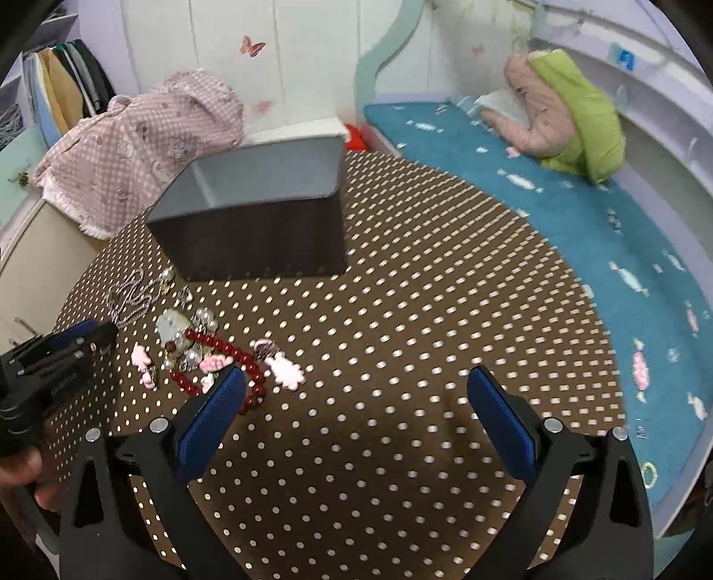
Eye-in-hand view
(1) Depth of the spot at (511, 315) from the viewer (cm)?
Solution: 16.9
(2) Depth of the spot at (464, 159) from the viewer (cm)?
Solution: 85.6
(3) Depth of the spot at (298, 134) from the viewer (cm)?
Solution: 113.1
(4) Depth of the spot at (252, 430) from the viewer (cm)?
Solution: 13.3
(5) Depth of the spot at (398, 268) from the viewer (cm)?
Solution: 19.8
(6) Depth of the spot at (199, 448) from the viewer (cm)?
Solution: 6.5
